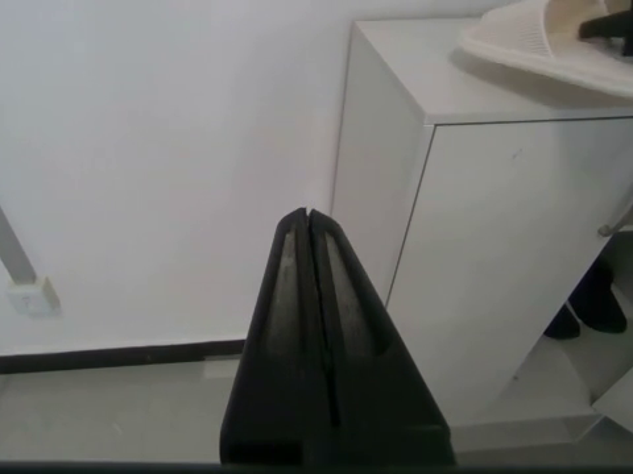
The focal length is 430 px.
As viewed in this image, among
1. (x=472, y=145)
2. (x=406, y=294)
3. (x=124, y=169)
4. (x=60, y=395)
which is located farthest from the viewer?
(x=60, y=395)

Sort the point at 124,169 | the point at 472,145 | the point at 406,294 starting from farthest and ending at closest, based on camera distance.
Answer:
1. the point at 124,169
2. the point at 406,294
3. the point at 472,145

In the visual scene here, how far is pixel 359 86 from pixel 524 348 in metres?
0.42

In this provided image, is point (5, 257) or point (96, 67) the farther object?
point (5, 257)

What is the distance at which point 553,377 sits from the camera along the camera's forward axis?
34.50 inches

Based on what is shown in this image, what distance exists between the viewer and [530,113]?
353mm

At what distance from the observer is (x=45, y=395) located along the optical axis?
86.1cm

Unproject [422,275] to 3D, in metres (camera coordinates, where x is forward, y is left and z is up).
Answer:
(0.460, -0.108, -0.040)

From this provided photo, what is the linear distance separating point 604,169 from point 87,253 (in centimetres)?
72.3

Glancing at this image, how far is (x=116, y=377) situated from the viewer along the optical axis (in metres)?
0.90

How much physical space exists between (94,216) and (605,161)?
2.184ft

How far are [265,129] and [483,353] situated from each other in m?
0.43

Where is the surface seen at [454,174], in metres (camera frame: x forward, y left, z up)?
(0.377, -0.114, 0.053)

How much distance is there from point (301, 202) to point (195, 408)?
1.652 ft

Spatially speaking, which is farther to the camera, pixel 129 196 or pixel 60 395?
pixel 60 395

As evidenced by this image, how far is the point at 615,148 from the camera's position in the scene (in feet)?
1.31

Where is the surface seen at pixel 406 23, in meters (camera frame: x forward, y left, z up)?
(0.532, -0.106, 0.257)

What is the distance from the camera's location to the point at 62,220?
66.1cm

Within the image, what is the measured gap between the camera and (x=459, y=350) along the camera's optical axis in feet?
1.94

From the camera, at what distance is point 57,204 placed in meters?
0.64

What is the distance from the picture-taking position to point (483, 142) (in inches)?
14.23

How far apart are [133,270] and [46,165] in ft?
0.78

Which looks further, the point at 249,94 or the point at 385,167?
the point at 249,94
